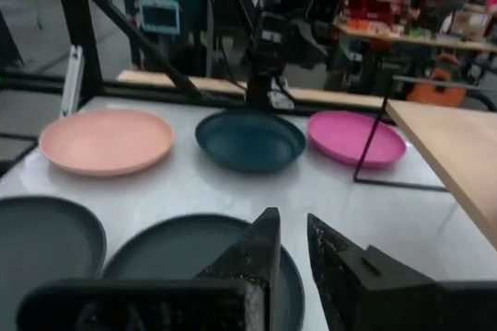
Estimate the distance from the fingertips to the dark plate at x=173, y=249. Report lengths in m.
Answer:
0.261
